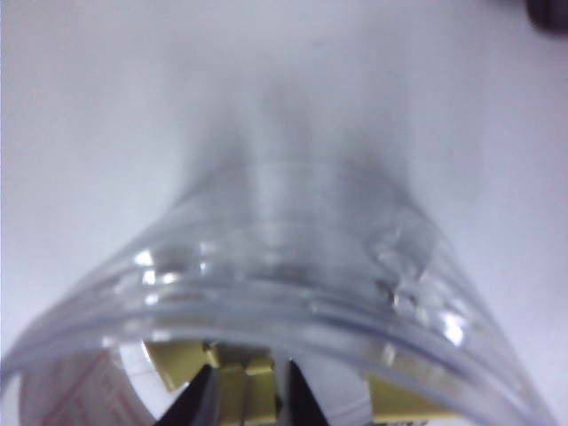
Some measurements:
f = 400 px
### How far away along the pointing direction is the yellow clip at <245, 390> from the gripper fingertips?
Approx. 0.010m.

